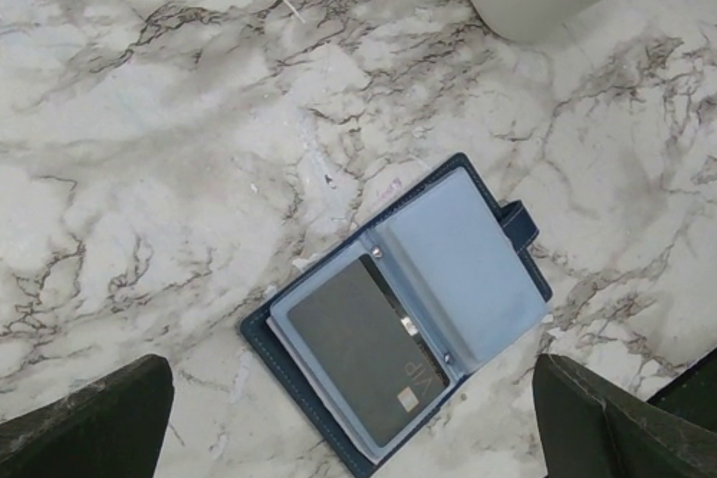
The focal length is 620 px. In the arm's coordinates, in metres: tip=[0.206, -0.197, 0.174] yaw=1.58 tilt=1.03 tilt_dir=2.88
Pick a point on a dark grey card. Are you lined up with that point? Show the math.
Dark grey card: at (364, 348)
Where the gripper would land, going straight down: (227, 359)
Gap right in the image: about 0.065 m
Gap up in the image: about 0.005 m
Image right, in the arm's axes = (cos(yaw), sin(yaw)) = (cos(1.58), sin(1.58)) = (-0.009, 1.000)
Image up, in the arm's axes = (-sin(yaw), cos(yaw)) = (-1.000, -0.009)
Move = gap right * image right + gap up * image up = 0.065 * (-0.009, 1.000) + 0.005 * (-1.000, -0.009) = (-0.006, 0.065) m
Goal = tip + move = (0.206, -0.197) + (-0.006, 0.065) = (0.200, -0.132) m
Length of the move = sqrt((-0.006)^2 + 0.065^2) = 0.065 m
Lined up (within 0.02 m)? 0.065 >= 0.02, so no
